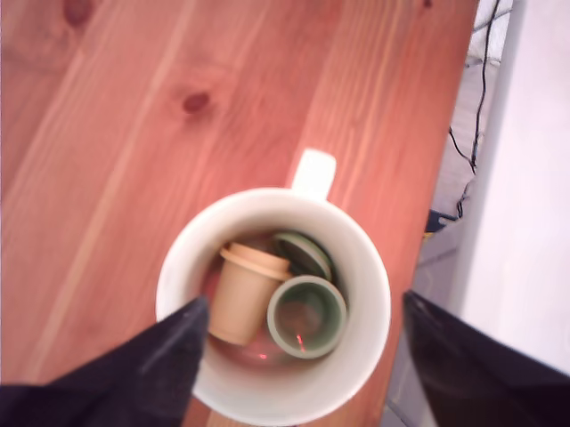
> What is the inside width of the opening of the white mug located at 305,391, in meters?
0.08 m.
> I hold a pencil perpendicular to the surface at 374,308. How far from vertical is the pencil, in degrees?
78°.
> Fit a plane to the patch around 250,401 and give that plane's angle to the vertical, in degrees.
7°.
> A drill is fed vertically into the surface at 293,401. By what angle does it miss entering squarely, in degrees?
82°.
